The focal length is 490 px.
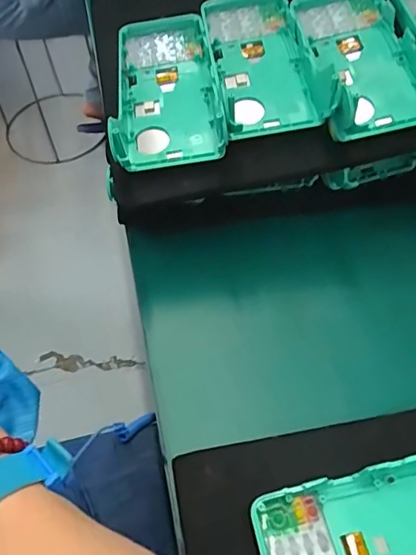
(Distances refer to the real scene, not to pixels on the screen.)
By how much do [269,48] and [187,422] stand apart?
315 mm

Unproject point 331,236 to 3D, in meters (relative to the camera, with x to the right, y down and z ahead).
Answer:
(0.108, -0.036, 0.437)

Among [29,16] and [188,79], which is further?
[29,16]

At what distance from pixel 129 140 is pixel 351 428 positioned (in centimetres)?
26.0

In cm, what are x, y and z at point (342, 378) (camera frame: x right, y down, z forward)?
(10.8, 8.1, 41.3)

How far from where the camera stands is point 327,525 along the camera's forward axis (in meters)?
0.303

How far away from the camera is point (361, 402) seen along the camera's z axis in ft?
1.336

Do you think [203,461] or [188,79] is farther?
[188,79]

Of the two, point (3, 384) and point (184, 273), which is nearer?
point (3, 384)

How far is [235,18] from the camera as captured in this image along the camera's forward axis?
424 millimetres

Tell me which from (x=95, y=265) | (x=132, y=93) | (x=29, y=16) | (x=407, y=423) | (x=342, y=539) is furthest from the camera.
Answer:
(x=95, y=265)

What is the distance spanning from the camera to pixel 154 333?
40.9cm

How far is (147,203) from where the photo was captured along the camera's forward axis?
356 millimetres

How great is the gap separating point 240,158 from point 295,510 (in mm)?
234

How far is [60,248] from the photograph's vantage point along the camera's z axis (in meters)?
1.414

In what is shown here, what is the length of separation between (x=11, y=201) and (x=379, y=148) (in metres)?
1.344

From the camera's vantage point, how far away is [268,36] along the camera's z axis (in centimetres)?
41.3

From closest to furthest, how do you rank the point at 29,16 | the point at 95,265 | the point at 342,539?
the point at 342,539
the point at 29,16
the point at 95,265

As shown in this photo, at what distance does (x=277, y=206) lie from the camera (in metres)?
0.434

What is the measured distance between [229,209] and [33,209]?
1.195 meters

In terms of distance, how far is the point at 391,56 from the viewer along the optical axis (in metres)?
0.382

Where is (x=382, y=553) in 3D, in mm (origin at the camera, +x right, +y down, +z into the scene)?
(99, 156, 300)

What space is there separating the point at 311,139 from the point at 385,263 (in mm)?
133
